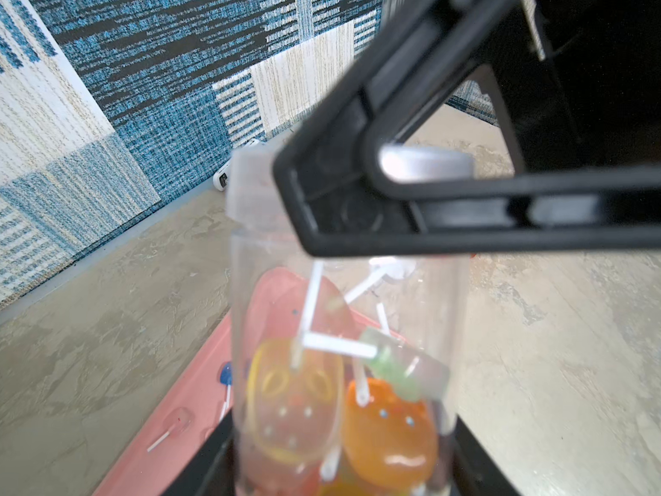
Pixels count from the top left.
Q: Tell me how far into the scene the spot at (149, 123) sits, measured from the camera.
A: 0.396 meters
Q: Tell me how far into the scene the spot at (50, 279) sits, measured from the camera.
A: 0.390 meters
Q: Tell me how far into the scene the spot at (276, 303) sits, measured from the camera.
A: 0.066 meters
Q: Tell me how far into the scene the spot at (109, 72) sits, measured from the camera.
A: 0.338 meters
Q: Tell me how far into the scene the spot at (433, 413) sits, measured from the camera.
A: 0.069 meters
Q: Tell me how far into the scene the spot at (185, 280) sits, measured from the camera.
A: 0.366 meters
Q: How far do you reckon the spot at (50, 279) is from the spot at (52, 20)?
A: 0.282 meters
